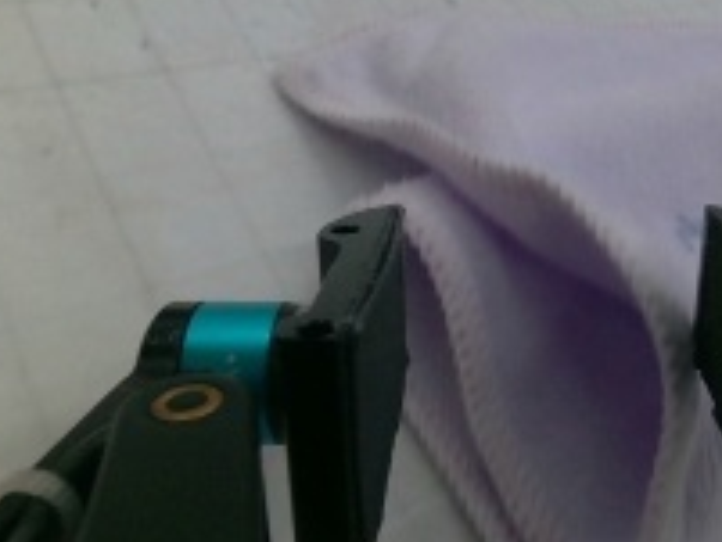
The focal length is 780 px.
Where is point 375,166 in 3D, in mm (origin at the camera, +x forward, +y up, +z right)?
(158, 21, 3)

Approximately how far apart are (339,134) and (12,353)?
73 mm

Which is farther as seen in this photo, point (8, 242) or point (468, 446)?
point (8, 242)

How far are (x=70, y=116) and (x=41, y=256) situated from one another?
0.03 m

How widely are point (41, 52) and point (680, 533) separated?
13.8 centimetres

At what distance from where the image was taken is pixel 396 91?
0.527 ft

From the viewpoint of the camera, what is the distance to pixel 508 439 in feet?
0.34

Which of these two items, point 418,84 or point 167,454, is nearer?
point 167,454

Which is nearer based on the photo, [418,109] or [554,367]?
[554,367]

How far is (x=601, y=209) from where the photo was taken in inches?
4.18

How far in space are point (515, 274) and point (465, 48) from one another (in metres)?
0.07

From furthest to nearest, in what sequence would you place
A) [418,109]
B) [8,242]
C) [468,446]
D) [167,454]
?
[418,109] > [8,242] > [468,446] > [167,454]

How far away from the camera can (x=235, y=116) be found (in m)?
0.16

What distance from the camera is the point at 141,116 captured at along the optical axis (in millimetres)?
151

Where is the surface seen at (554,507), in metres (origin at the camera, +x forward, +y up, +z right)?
(0.099, -0.030, 0.025)

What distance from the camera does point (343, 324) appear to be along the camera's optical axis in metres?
0.07

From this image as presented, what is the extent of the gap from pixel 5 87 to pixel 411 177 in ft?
0.24

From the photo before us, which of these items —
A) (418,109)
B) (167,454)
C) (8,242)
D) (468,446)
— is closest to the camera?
(167,454)

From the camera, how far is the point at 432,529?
119mm

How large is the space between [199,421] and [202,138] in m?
0.09

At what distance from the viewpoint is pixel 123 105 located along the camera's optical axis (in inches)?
5.97

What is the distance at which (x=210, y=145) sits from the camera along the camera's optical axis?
15.2cm

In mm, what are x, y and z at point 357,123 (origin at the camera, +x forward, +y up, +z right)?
(156, 29, 0)
